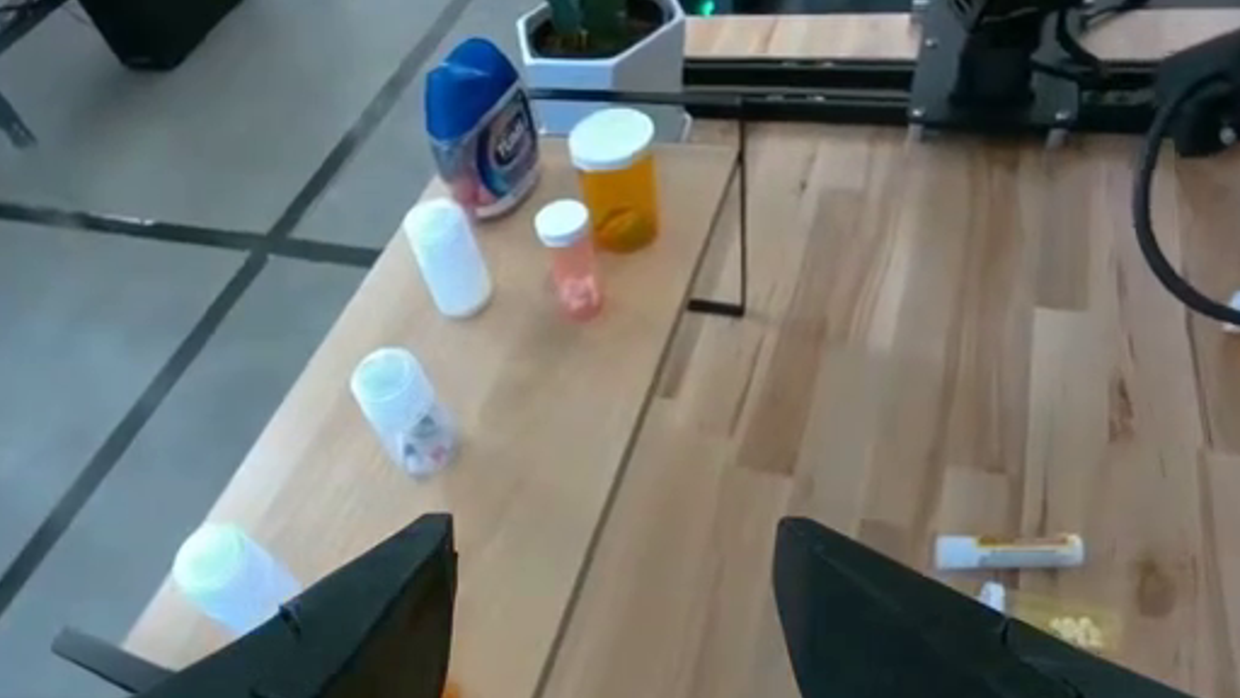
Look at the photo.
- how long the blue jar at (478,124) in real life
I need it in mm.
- 96mm.
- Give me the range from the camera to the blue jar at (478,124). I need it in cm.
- 43.9cm.
